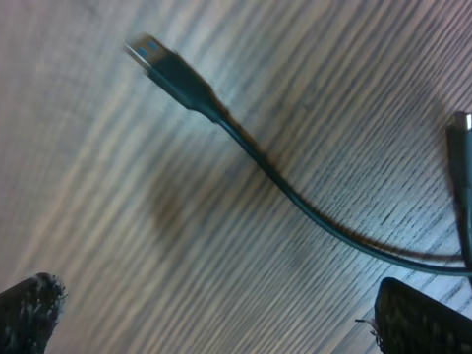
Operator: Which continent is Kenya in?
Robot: Kenya is in Africa.
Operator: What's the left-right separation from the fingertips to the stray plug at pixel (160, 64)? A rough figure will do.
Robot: 27 millimetres to the left
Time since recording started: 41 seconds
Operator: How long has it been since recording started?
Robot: 41 seconds
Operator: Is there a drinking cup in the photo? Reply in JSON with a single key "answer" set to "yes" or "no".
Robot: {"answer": "no"}
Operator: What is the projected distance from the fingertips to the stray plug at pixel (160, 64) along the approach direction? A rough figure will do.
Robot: 73 millimetres
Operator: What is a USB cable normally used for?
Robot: Charging devices or transferring data
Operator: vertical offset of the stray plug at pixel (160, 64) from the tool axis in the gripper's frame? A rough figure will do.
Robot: 58 millimetres up
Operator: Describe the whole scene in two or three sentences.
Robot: A black cable with a USB plug lies on a brownish surface with a streaky, wood-like grain. The cable curves toward the right side, where another slim dark piece can be seen. Dark gripper tips show at the two lower corners.
